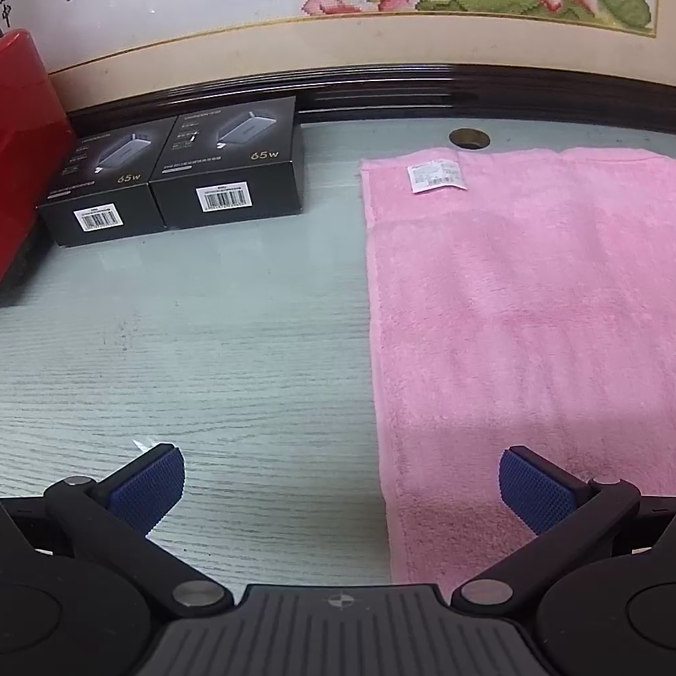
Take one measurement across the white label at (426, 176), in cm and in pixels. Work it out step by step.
Physical size ≈ 4.0 cm
Endpoints: (408, 178), (461, 173)
Size in pixels = √((461 - 408)² + (178 - 173)²) = 53 px
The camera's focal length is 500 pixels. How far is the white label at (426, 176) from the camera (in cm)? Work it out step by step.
Distance = focal length · physical size / size in pixels = 500 · 4.0 / 53 = 37.7 cm
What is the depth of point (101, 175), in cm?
33.7
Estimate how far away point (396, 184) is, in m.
0.352
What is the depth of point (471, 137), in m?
0.403
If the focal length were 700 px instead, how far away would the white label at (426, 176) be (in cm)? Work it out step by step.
Distance = focal length · physical size / size in pixels = 700 · 4.0 / 53 = 52.8 cm
